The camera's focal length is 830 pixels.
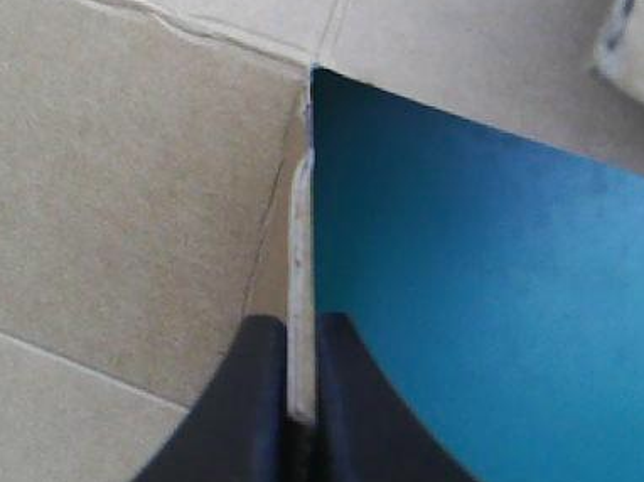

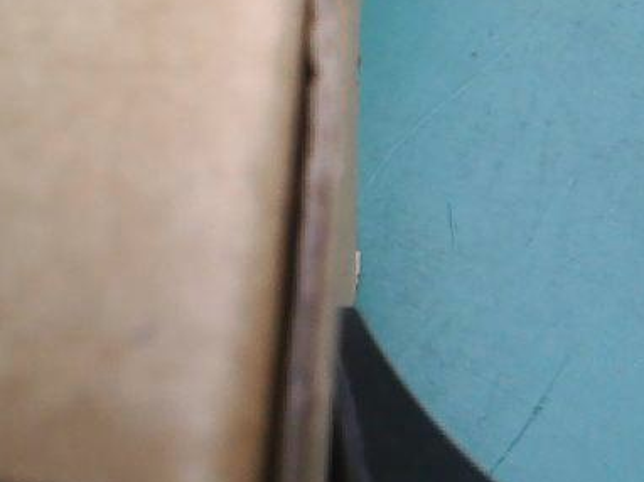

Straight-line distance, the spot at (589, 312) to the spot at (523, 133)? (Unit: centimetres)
5.3 centimetres
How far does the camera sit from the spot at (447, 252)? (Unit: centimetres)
23.3 centimetres
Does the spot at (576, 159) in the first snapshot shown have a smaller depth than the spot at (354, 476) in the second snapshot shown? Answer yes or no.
no
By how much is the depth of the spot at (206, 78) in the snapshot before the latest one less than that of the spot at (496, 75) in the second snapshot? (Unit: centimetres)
3.4 centimetres
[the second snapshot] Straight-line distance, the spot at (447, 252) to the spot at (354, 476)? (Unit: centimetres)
15.5 centimetres
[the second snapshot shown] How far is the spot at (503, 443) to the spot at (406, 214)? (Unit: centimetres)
6.4 centimetres
